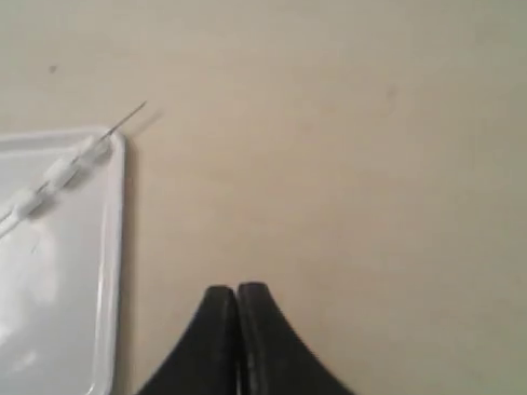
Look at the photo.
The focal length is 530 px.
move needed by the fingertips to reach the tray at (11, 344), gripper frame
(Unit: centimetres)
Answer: It's 17.5 cm left, 20.0 cm down and 25.9 cm forward.
